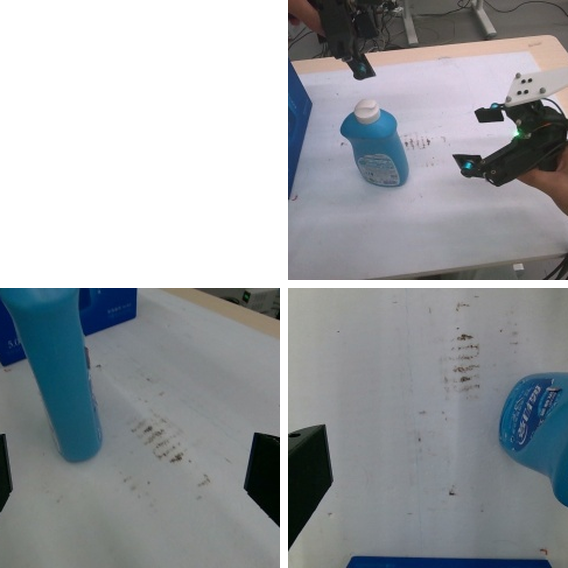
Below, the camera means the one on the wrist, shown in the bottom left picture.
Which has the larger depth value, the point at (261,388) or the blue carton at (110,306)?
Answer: The blue carton at (110,306) is the more distant one.
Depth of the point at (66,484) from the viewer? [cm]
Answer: That's 23.2 cm.
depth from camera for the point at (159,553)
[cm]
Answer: The camera is 19.8 cm from the point at (159,553).
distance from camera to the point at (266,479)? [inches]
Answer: Looks like 3.7 in.
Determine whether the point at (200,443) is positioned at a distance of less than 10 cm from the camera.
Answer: No
